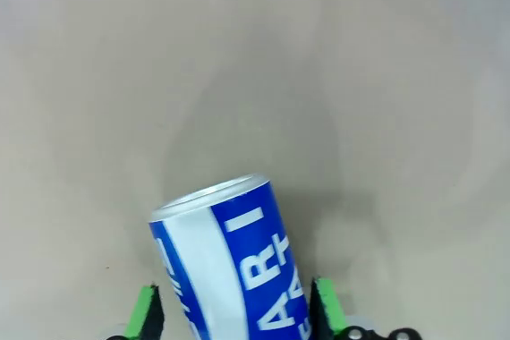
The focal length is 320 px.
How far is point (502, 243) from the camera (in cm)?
13.8
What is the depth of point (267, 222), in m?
0.114
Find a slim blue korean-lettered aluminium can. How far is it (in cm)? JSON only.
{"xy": [220, 238], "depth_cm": 10.6}
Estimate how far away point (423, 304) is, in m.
0.150
